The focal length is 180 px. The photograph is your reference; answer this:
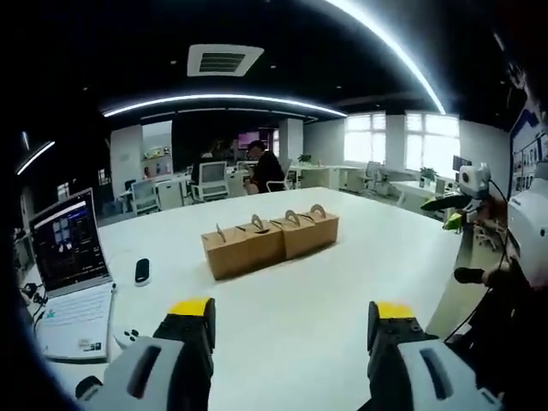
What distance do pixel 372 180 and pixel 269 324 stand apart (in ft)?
15.935

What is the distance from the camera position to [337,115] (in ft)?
16.186

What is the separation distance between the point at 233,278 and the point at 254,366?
0.226 metres

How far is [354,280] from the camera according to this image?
0.381m

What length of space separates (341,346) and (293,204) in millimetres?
802

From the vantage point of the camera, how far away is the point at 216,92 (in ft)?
9.033

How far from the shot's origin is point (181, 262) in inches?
17.32

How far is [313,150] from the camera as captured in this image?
246.48 inches

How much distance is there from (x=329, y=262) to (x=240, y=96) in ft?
13.331

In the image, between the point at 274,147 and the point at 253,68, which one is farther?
the point at 274,147

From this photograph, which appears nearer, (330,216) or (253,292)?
(253,292)

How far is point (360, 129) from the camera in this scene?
4.704 meters

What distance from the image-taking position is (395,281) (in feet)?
1.180

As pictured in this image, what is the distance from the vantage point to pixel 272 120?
557.0 centimetres

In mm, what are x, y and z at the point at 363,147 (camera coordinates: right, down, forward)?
(2281, -2180, 4785)

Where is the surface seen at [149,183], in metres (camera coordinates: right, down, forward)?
(-2.338, -0.621, 2.359)
